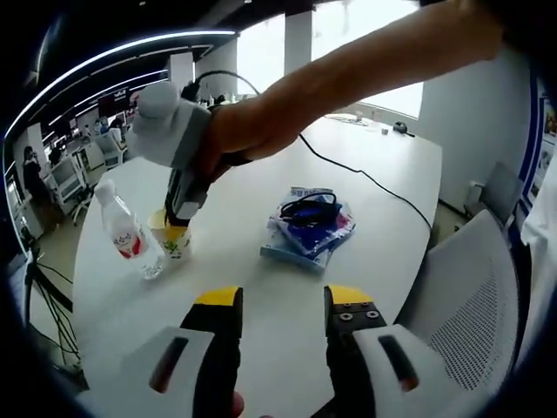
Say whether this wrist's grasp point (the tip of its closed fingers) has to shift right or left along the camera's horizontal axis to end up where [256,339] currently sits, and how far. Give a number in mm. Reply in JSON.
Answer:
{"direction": "left", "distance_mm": 32}

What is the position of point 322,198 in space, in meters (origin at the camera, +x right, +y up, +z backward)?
(0.082, 0.021, -0.388)

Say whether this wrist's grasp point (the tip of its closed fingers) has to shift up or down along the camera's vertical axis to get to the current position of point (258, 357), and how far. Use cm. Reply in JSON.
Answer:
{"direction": "down", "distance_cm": 12.8}

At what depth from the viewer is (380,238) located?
0.324 meters

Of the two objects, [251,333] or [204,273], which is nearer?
[251,333]

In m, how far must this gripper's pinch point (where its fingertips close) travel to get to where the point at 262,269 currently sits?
0.159

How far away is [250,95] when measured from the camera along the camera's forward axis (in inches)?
147.36

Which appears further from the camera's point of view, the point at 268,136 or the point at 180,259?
the point at 180,259

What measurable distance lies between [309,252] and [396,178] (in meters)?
0.460

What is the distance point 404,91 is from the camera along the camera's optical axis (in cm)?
162.0

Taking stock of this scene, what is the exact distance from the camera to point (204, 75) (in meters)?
0.140

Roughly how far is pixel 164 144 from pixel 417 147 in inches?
53.54

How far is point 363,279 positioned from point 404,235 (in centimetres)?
15.9

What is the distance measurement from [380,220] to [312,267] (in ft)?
0.669

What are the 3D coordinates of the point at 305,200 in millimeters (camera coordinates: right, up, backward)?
(45, 15, -381)

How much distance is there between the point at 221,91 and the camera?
440.8cm

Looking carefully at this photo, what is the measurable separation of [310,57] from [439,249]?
10.632ft

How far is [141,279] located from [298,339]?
10.88 inches

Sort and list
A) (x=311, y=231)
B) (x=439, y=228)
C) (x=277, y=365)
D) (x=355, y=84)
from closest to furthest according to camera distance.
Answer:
(x=355, y=84), (x=277, y=365), (x=311, y=231), (x=439, y=228)

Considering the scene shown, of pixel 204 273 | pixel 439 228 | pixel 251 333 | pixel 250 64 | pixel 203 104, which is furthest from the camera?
pixel 250 64

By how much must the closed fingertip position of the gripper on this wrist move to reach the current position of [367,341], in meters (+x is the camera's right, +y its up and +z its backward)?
(0.034, -0.001, 0.074)

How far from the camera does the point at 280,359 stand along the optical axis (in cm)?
16.2

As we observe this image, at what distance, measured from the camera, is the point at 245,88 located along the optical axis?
3749 mm

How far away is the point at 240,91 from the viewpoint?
12.817 ft

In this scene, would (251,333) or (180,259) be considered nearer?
(251,333)

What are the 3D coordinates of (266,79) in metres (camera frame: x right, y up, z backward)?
(-0.379, 2.736, -3.218)

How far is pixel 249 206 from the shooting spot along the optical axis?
1.325 feet
